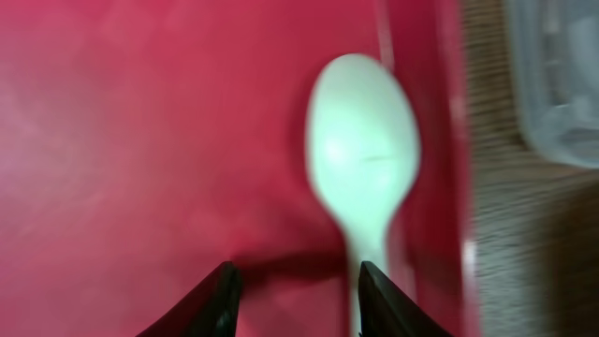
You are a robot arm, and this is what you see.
Relative to the camera, the spot at 173,292 sits at a depth of 0.097 m.
Relative to the camera, the spot at 65,184 sits at a depth of 0.088 m.
Relative to the camera, the spot at 36,75 sits at a depth of 0.083 m.
Relative to the camera, the spot at 112,236 sits at a depth of 0.092 m.
